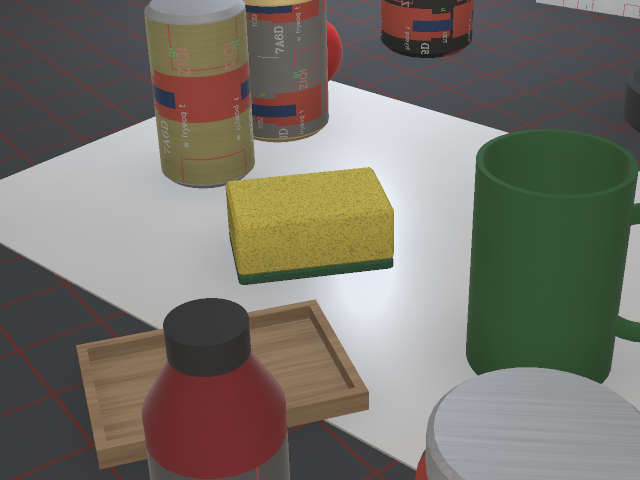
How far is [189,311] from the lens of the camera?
14.70 inches

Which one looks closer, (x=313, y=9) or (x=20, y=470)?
(x=20, y=470)

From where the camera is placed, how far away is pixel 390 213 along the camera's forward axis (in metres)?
0.605

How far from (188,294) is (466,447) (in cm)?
33.6

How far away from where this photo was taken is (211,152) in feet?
2.314

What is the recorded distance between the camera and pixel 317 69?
76.9 centimetres

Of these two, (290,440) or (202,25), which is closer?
(290,440)

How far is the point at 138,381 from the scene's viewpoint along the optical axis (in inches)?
20.87

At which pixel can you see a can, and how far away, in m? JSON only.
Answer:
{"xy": [201, 90], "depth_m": 0.683}

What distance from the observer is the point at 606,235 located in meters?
0.474

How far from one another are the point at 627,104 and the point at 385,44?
24.6 cm

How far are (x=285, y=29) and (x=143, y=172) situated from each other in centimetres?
14.2

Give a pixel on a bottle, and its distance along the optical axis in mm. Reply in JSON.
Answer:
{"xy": [214, 401], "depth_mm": 363}

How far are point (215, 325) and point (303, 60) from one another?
0.422 metres

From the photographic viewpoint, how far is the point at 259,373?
14.82 inches

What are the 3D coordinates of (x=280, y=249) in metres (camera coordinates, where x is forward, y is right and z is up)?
(0.604, -0.023, -0.005)

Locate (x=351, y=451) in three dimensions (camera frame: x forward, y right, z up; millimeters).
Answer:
(487, 15, -98)

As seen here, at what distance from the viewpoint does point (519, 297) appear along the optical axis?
49.1cm

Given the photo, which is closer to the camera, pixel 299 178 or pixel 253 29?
pixel 299 178
